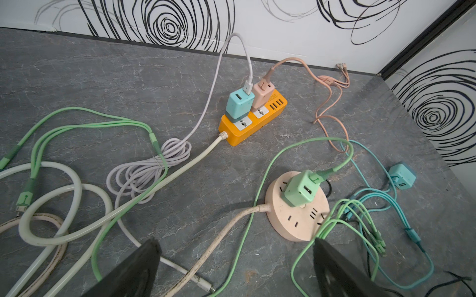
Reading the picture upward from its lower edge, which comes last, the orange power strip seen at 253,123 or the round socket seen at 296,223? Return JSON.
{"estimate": "the orange power strip"}
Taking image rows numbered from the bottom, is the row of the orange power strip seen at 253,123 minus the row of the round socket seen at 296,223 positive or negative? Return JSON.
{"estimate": "positive"}
